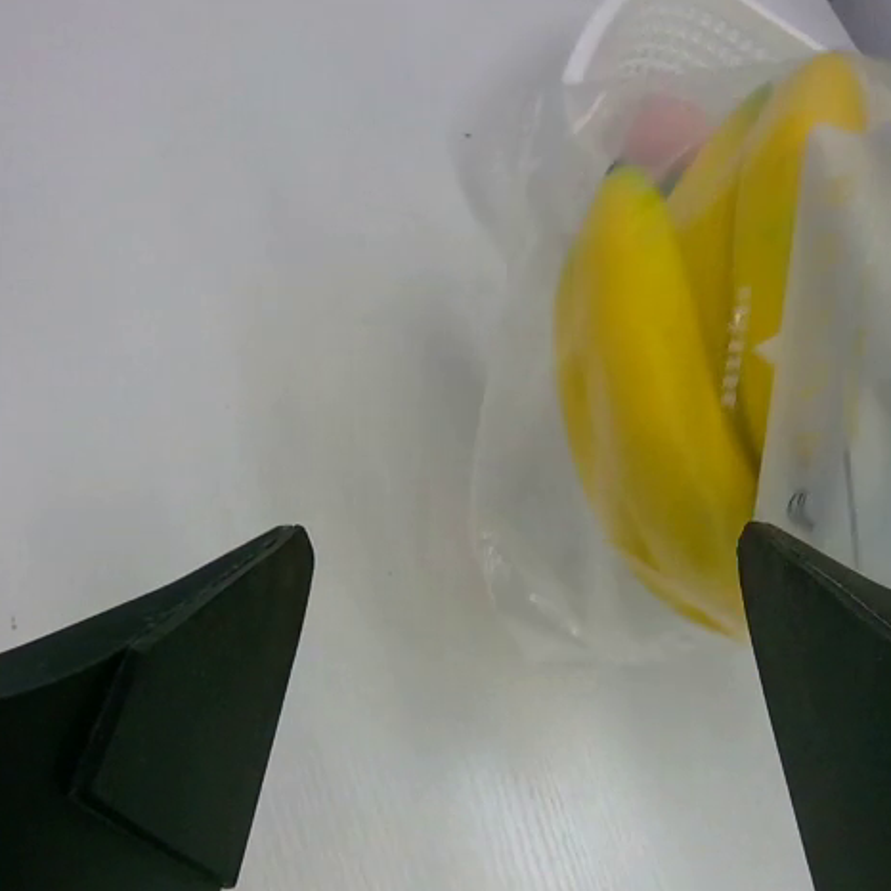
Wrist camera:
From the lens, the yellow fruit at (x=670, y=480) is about 8.1 in away.
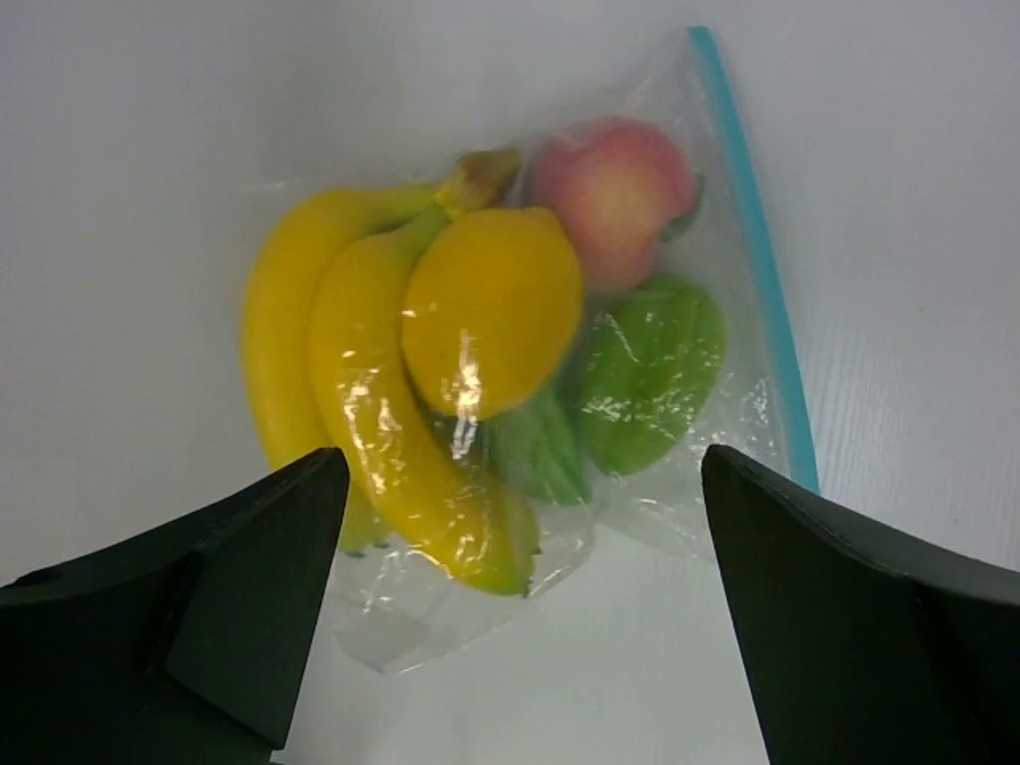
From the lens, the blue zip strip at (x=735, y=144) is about 11.8 in away.
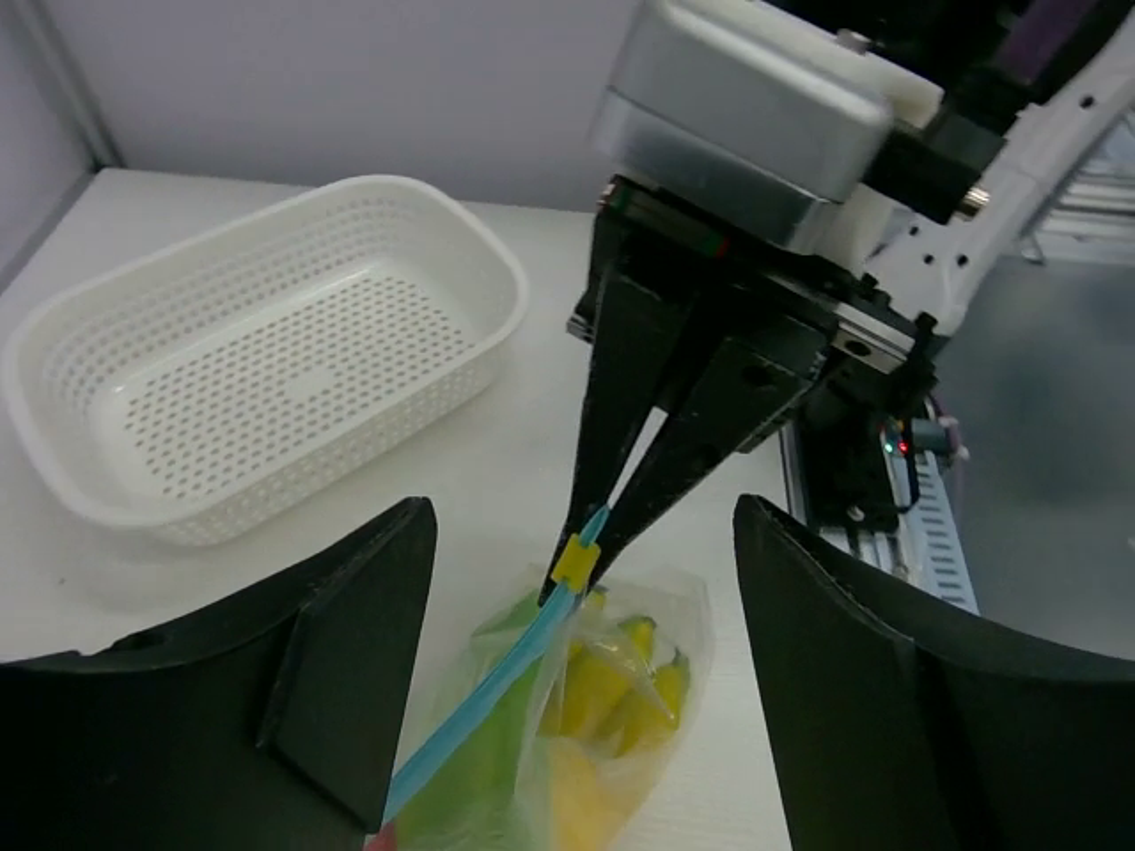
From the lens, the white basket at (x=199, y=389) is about 22.4 in away.
